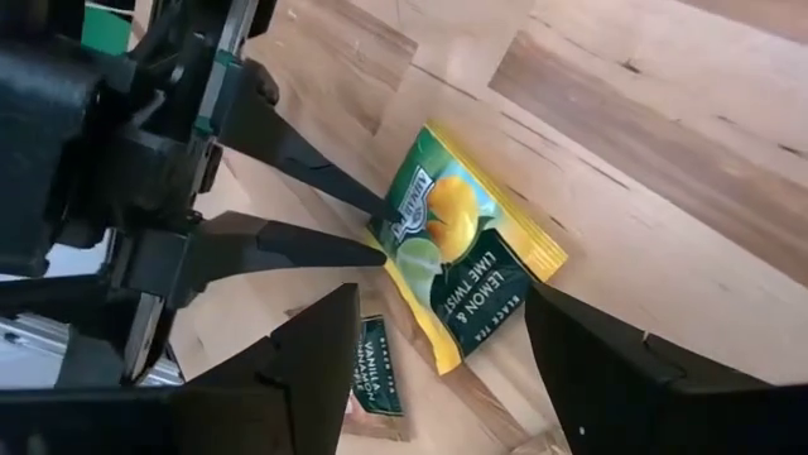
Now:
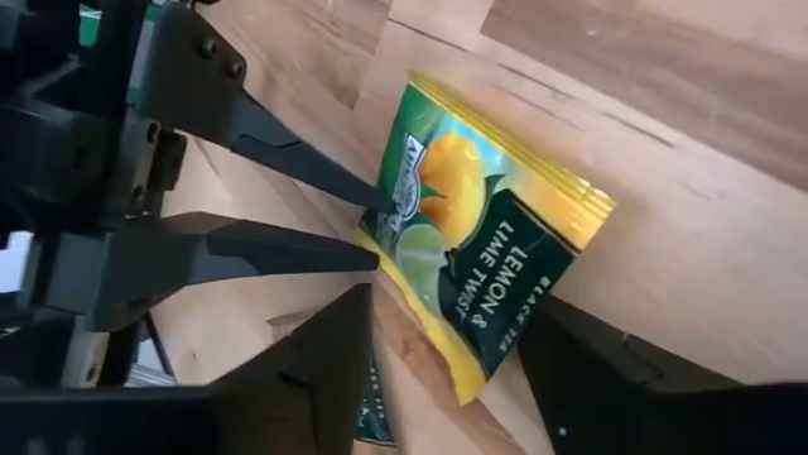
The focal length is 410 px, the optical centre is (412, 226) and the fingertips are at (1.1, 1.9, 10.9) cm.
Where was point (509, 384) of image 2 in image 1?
[498, 363]
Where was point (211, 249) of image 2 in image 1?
[259, 246]
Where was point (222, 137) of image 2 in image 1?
[273, 159]
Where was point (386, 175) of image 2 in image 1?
[395, 191]
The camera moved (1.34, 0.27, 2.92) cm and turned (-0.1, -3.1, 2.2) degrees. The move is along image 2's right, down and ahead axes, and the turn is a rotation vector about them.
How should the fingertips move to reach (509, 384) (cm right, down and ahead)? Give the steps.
Same point in image 1: (498, 363)
Lens distortion: small
Corrected for the turn = (498, 363) rotated by (0.1, 3.1, -2.2) degrees = (527, 360)
Disparity in y = 360 - 384 = -24 px
Pixels from centre = 360 - 226 = 134 px
Depth = (focal length * move down - pixels from centre * move ahead) / disparity = (410 * 0.27 - 134 * 2.92) / (-24) = (110.7 - 391.28) / (-24) = -280.58 / (-24) = 11.7 cm
Right of the camera = (x - centre x) * depth / focal length = (509 - 412) * 11.7 / 410 = 2.8 cm
Down from the camera = (y - centre y) * depth / focal length = (384 - 226) * 11.7 / 410 = 4.5 cm
Offset = (right, down, depth) - fingertips = (2.8, 4.5, 11.7) - (1.1, 1.9, 10.9) = (1.7, 2.6, 0.8) cm
Between the fingers? no
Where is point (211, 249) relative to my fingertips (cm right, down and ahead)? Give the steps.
Same point in image 1: (259, 246)
Lens distortion: small
Corrected for the turn = (259, 246) rotated by (0.1, 3.1, -2.2) degrees = (285, 250)
Disparity in x = 285 - 211 = 74 px
Pixels from centre = 285 - 412 = -127 px
Depth = (focal length * move right - pixels from centre * move ahead) / disparity = (410 * 1.34 - (-127) * 2.92) / 74 = (549.4 - (-370.84)) / 74 = 920.24 / 74 = 12.4 cm
Right of the camera = (x - centre x) * depth / focal length = (211 - 412) * 12.4 / 410 = -6.1 cm
Down from the camera = (y - centre y) * depth / focal length = (249 - 226) * 12.4 / 410 = 0.7 cm
Offset = (right, down, depth) - fingertips = (-6.1, 0.7, 12.4) - (1.1, 1.9, 10.9) = (-7.2, -1.2, 1.5) cm
Between the fingers? no
